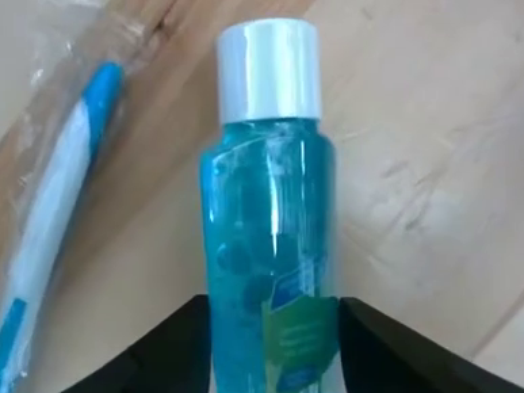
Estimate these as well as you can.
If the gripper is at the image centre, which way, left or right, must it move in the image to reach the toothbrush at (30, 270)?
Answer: left
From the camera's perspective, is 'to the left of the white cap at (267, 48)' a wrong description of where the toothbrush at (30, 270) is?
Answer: no
